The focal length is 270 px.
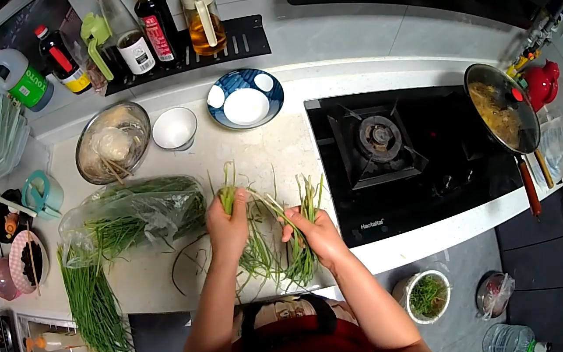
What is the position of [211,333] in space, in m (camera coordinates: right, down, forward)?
(-0.098, 0.233, 0.339)

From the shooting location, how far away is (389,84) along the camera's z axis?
812 mm

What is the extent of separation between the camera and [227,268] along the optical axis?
37.3cm

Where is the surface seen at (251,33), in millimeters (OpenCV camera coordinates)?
(-64, -336, 569)

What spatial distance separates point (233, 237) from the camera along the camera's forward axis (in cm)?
38.1

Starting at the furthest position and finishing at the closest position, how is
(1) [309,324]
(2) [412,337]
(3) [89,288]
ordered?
(3) [89,288]
(1) [309,324]
(2) [412,337]

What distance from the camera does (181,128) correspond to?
0.699 meters

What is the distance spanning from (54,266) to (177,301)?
1.485 feet

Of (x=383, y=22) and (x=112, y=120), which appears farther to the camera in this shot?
(x=112, y=120)

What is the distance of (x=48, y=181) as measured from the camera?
60.2 cm

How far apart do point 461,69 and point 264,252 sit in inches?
38.45

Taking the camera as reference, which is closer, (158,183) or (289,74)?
(158,183)

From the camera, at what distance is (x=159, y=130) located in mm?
685

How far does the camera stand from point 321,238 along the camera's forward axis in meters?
0.395

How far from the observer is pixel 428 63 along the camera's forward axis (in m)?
0.795

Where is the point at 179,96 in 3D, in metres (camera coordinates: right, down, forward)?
(-0.303, -0.241, 0.748)

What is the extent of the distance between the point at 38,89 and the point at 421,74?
127.0cm

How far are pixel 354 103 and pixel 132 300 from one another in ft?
2.785

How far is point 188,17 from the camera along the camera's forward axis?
48.5cm

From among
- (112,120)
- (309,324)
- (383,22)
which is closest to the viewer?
(309,324)

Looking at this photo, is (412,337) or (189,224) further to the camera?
(189,224)

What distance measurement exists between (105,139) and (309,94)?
24.79 inches

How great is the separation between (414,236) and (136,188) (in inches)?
29.01
